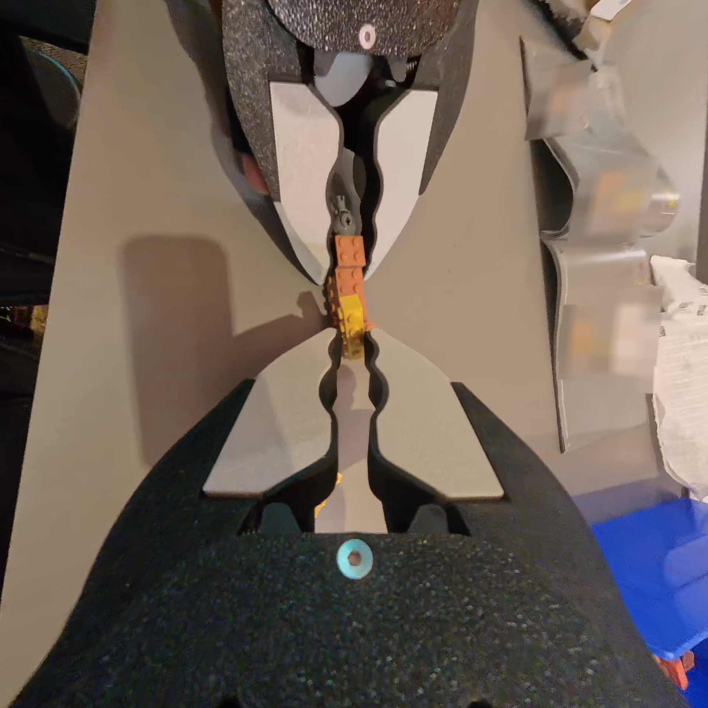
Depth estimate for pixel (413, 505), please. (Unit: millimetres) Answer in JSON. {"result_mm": 69}
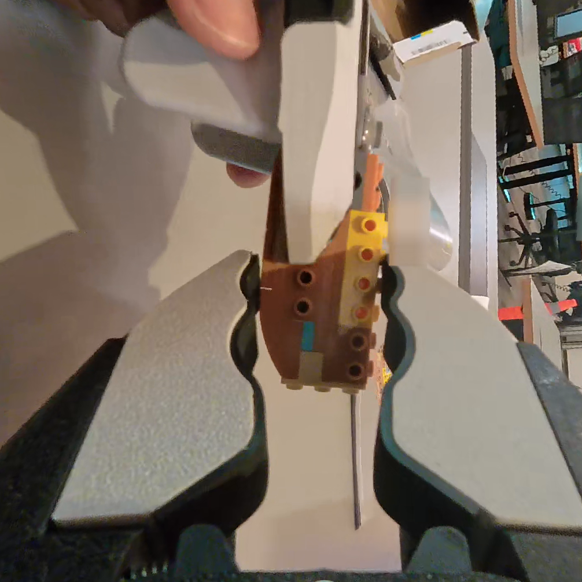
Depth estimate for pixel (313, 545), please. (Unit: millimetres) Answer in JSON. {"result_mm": 266}
